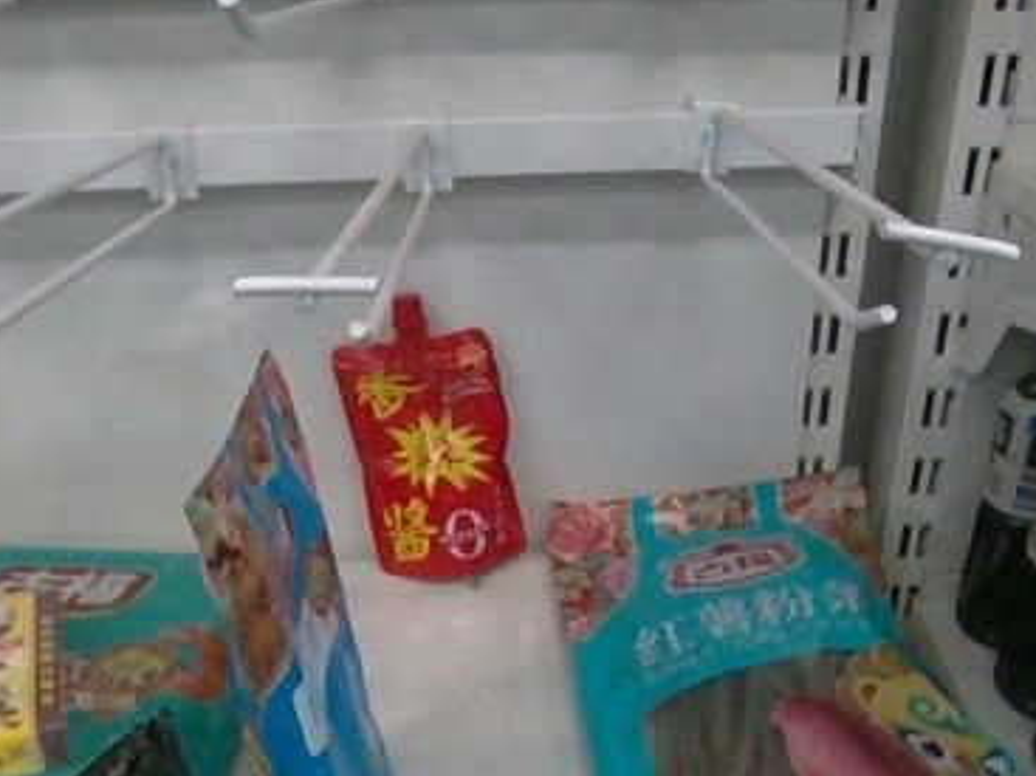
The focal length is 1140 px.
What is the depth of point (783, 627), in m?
0.587
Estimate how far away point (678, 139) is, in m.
0.601
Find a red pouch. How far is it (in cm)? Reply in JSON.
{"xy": [422, 393], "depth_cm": 67.6}
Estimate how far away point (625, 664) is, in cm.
60.5
